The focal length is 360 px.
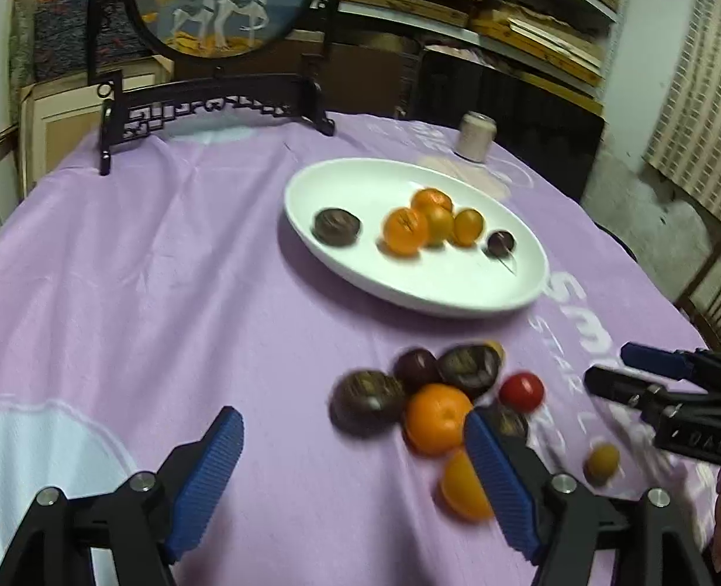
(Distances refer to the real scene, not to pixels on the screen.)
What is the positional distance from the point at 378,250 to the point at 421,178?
0.530ft

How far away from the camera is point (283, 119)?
0.605m

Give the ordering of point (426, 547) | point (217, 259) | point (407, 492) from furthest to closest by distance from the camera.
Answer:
1. point (217, 259)
2. point (407, 492)
3. point (426, 547)

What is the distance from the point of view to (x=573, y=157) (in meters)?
1.376

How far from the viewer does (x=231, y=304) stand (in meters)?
0.231

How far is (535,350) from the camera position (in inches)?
10.54

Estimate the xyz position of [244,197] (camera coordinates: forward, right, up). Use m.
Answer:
(0.354, -0.120, 0.101)

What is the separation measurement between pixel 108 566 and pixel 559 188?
1.833m

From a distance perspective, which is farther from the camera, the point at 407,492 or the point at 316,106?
the point at 316,106

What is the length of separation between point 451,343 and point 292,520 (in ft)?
0.545

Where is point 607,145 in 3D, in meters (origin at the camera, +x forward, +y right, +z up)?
(1.357, 1.218, 0.745)

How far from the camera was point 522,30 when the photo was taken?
104.2cm

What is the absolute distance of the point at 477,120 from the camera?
0.584 meters

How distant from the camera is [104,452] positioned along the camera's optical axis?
0.136 meters

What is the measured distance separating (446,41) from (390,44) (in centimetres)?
23.1

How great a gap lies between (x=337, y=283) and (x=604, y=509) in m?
0.239

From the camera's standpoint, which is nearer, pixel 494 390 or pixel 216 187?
pixel 494 390

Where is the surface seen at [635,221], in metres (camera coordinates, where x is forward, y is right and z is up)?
(1.287, 1.279, 0.355)

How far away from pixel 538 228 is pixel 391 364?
341 mm

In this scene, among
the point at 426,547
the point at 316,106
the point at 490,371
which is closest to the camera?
the point at 426,547

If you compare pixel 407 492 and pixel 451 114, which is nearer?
pixel 407 492

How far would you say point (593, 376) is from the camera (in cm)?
17.3

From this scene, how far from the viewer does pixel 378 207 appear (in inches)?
14.78
